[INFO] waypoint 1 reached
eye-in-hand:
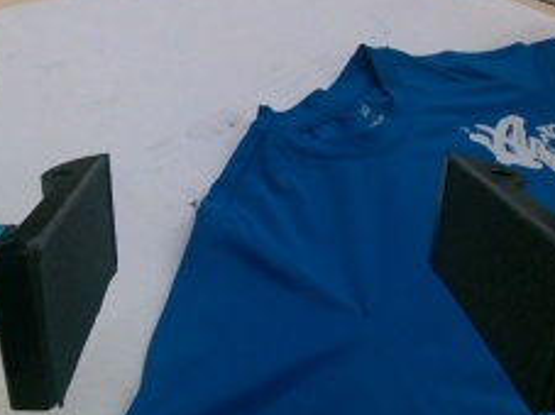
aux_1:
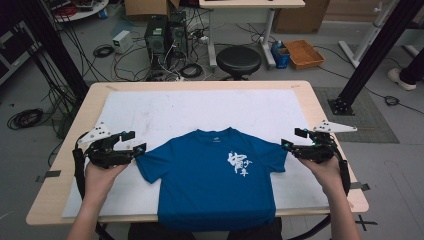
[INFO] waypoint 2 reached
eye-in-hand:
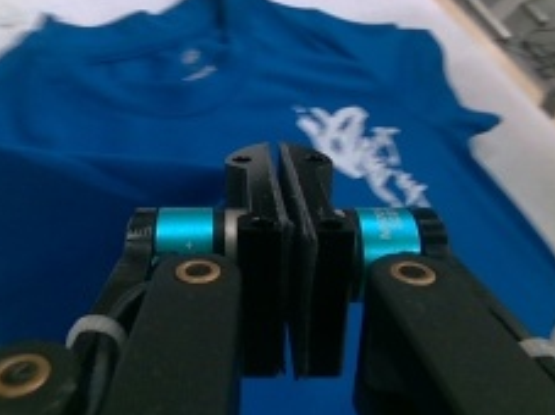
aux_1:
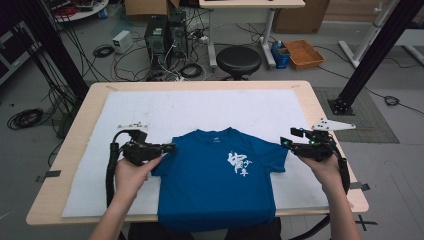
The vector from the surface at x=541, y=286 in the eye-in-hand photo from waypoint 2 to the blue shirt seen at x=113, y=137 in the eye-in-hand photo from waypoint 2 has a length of 28.0 centimeters.
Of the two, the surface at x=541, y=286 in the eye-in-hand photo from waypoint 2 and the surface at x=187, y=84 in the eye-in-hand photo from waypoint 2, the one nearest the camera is the surface at x=187, y=84 in the eye-in-hand photo from waypoint 2.
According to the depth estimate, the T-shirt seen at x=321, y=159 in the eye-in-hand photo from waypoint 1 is 30.7 centimeters from the camera.
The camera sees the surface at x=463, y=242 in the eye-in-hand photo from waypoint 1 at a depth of 10.0 centimeters.
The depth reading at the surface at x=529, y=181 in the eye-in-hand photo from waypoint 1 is 33.5 centimeters.
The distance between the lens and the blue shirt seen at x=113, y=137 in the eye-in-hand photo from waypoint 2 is 22.1 centimeters.
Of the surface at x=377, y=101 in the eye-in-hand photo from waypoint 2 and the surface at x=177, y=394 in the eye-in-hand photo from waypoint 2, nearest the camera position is the surface at x=177, y=394 in the eye-in-hand photo from waypoint 2.
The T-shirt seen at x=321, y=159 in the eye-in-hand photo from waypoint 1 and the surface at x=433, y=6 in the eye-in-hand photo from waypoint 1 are 31.5 centimeters apart.
